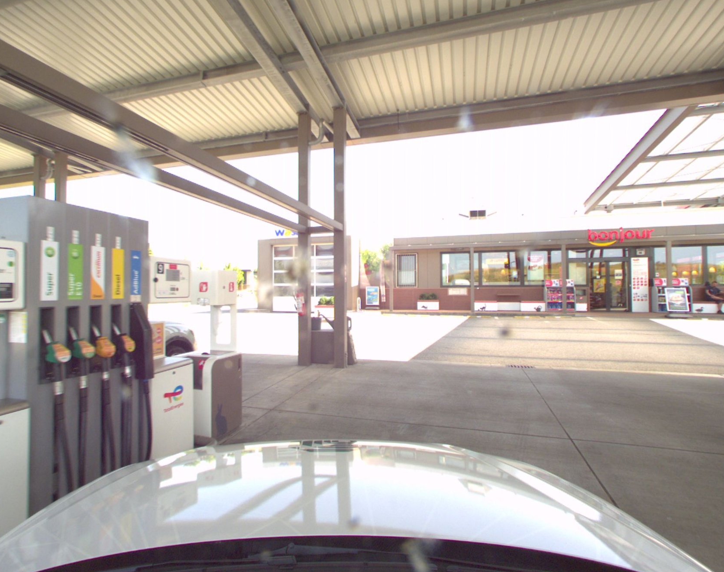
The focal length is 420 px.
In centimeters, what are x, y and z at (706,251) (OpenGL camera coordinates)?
(1750, 179, -2368)

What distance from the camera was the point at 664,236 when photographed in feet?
59.3

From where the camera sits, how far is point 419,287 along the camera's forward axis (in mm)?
21741

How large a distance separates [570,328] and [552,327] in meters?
0.51

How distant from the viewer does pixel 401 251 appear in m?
22.0

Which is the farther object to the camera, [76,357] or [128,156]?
[128,156]

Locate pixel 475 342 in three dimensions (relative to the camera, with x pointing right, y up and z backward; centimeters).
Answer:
(282, -142, -1115)

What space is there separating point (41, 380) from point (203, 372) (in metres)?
1.85

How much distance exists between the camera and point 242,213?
226 inches

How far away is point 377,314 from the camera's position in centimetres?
1927

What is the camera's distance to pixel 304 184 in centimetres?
781

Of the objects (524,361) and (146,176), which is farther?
(524,361)

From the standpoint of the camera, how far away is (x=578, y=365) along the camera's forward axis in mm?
8131

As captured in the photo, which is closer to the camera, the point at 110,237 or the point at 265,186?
the point at 110,237

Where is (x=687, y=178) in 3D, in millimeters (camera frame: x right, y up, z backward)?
(13638, 4516, -19407)

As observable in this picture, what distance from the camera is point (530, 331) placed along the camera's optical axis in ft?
44.8

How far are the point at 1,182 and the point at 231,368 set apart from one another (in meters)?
12.5

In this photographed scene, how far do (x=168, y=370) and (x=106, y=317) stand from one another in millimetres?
712

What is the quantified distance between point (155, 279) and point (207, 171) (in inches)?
46.7

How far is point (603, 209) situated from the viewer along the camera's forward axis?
793 inches

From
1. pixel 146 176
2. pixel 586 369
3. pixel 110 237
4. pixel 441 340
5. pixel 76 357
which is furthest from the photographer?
pixel 441 340

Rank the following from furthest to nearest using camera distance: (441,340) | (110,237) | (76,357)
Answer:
(441,340) → (110,237) → (76,357)

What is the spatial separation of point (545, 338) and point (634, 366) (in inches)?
151
